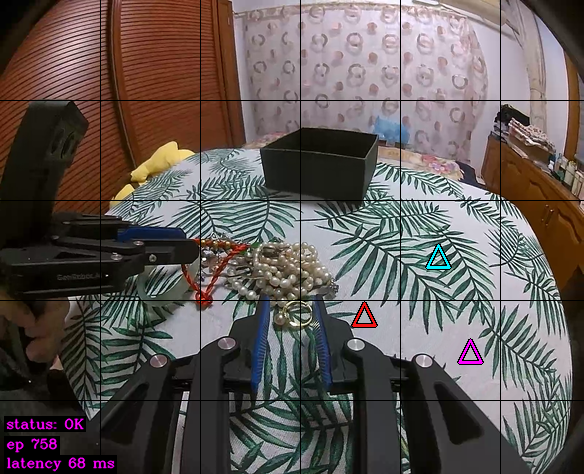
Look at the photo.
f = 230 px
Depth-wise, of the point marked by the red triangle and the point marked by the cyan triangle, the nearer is the point marked by the red triangle.
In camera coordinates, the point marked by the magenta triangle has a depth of 10.7 centimetres.
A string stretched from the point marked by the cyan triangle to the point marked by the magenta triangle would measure 9.7 centimetres.
